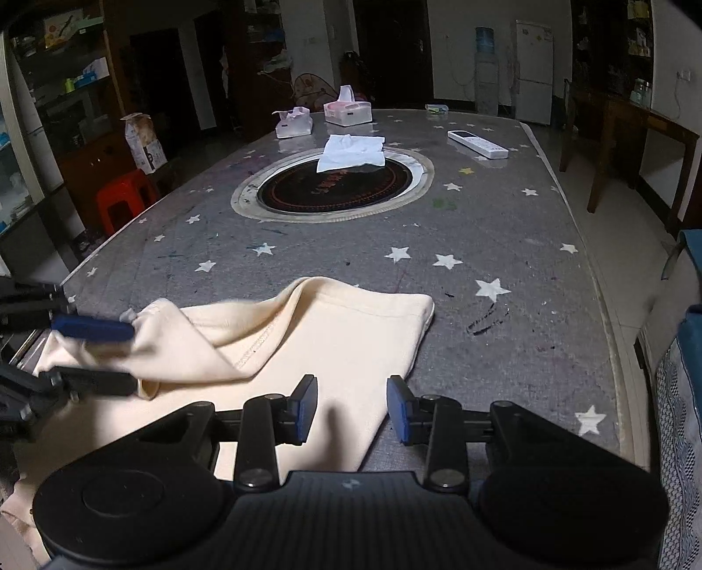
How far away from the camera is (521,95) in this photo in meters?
3.105

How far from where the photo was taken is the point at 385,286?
27.5 centimetres

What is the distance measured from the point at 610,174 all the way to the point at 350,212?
3.096 metres

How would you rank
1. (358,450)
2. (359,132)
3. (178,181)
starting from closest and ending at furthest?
(358,450) → (359,132) → (178,181)

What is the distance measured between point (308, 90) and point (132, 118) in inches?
101.50

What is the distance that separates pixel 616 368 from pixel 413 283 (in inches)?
7.27

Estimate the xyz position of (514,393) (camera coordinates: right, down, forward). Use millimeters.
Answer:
(106, 57, 187)

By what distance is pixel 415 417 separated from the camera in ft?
0.321

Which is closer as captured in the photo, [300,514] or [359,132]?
[300,514]

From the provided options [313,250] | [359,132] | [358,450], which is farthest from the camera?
[359,132]

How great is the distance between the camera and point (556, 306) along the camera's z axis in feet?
0.771

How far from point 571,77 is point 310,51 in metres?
3.453

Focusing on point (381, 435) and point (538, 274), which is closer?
point (381, 435)

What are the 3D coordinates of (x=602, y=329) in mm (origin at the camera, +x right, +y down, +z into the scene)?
(207, 21, 210)

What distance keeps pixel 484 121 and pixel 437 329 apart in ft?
2.483

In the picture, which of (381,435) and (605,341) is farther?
(605,341)

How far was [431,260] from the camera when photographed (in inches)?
11.58

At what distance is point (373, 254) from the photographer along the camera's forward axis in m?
0.310

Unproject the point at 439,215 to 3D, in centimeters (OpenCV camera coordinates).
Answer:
(10.1, -10.2, 35.5)

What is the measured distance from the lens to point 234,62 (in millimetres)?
2797

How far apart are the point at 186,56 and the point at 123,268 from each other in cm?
521.2

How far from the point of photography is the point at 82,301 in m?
0.323

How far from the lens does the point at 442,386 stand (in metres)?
0.199
